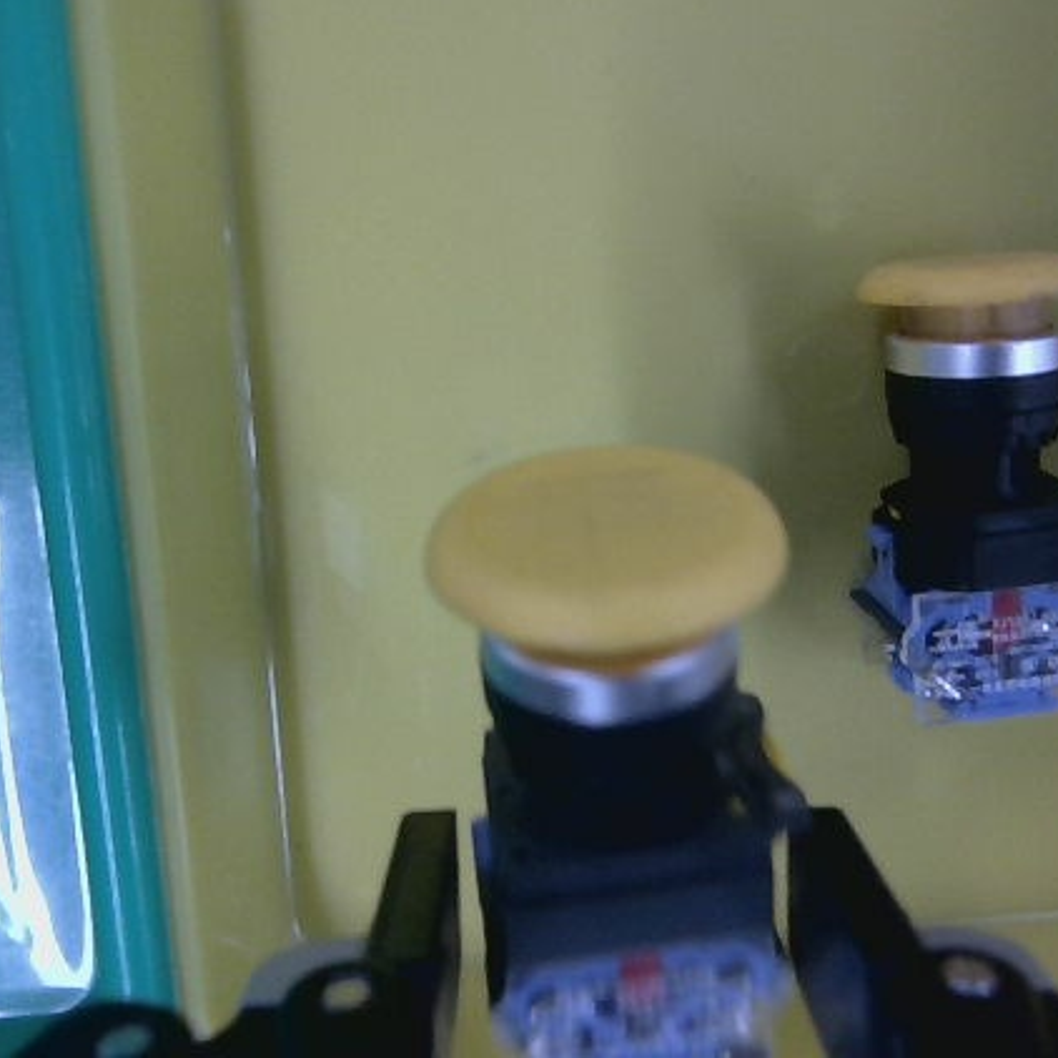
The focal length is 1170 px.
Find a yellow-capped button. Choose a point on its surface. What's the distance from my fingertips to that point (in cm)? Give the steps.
Where the fingertips would meet: pixel (622, 876), depth ≈ 16.0 cm
Yellow-capped button: pixel (607, 557), depth ≈ 13.2 cm
Ahead = object depth - fingertip depth = 13.2 - 16.0 = -2.8 cm
Right of the fingertips ≈ -0.4 cm
Down from the fingertips ≈ -4.6 cm
Distance = √(ahead² + right² + down²) = √((-2.8)² + (-0.4)² + (-4.6)²) = 5.4 cm
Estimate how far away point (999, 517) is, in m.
0.192
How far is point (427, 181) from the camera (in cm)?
20.8
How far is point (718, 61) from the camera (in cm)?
20.7
